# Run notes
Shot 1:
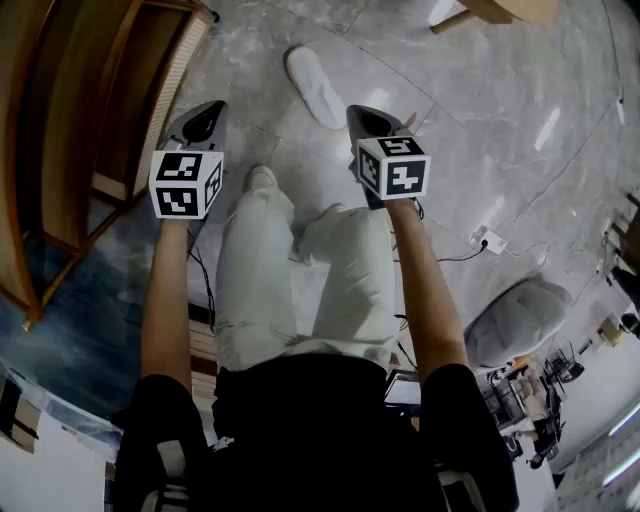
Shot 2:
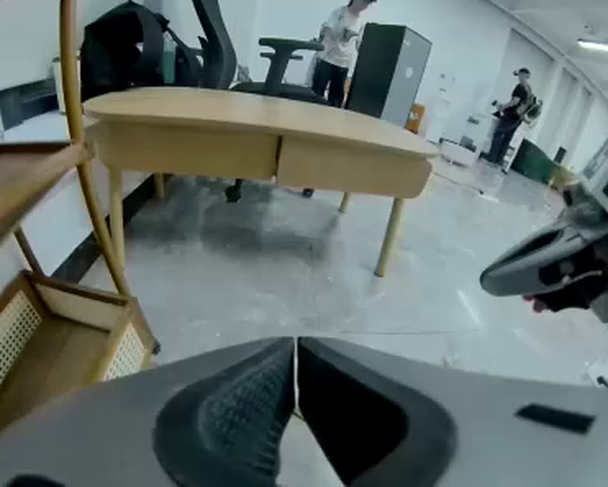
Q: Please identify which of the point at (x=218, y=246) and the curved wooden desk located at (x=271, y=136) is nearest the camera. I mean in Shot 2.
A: the curved wooden desk located at (x=271, y=136)
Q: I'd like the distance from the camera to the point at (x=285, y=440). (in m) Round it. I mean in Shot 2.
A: 0.43 metres
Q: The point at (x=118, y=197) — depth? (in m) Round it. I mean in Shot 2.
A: 0.54 metres
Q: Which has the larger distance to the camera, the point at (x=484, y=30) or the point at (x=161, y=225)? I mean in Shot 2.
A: the point at (x=484, y=30)
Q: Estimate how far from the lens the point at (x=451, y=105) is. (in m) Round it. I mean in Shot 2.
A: 3.49 metres
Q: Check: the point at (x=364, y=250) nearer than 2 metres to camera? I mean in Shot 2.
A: yes
